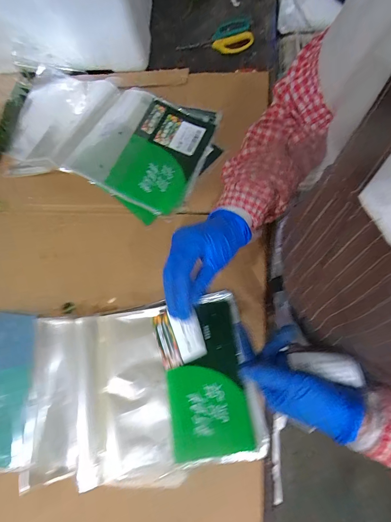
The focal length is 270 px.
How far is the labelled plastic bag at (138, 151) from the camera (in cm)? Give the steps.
Edge pixels: (95, 126), (199, 174)
Actual size ≈ 19.9 cm
Size in pixels = √((199 - 95)² + (174 - 126)²) = 115 px
Depth = focal length · actual size / size in pixels = 270 · 19.9 / 115 = 46.7 cm
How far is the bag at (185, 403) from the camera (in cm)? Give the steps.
Edge pixels: (164, 305), (164, 487)
Actual size ≈ 24.3 cm
Size in pixels = 487 - 305 = 182 px
Depth = focal length · actual size / size in pixels = 270 · 24.3 / 182 = 36.0 cm
